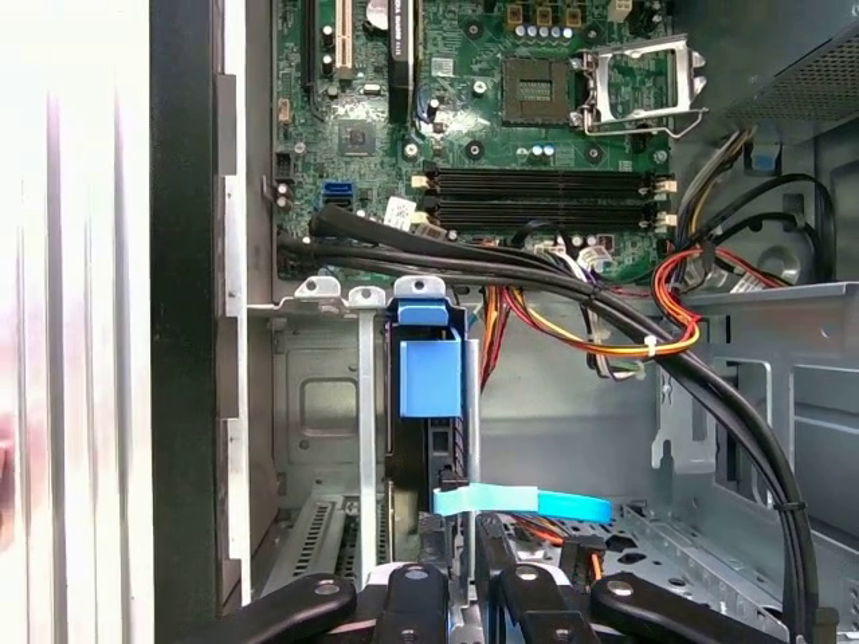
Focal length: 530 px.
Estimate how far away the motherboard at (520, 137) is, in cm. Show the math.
True span ≈ 24.3 cm
Edges: (276, 136), (669, 139)
Span in pixels = √((669 - 276)² + (139 - 136)²) = 393 px
Depth = focal length × true span / span in pixels = 530 × 24.3 / 393 = 32.8 cm
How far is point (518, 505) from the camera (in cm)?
17.5
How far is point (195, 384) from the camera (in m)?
0.159
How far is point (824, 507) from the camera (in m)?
0.272
